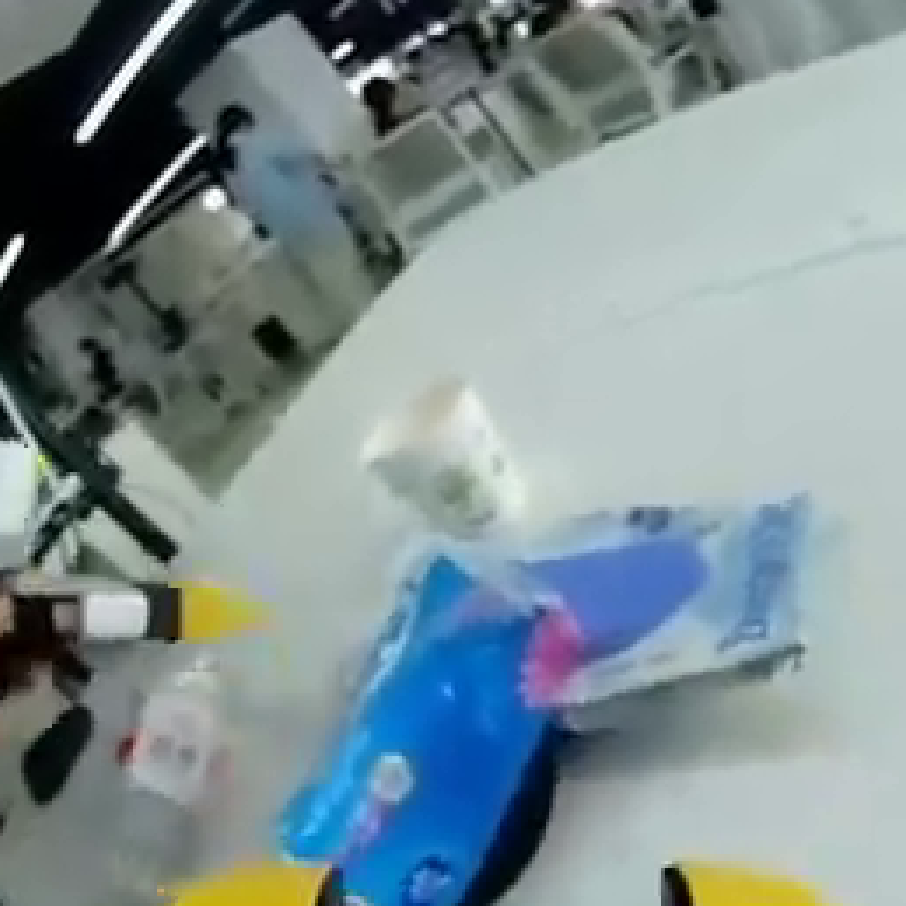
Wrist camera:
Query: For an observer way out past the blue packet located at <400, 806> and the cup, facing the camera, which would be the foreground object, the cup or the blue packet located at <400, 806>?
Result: The cup.
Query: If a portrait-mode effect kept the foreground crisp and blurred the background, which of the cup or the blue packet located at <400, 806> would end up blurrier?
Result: The cup.
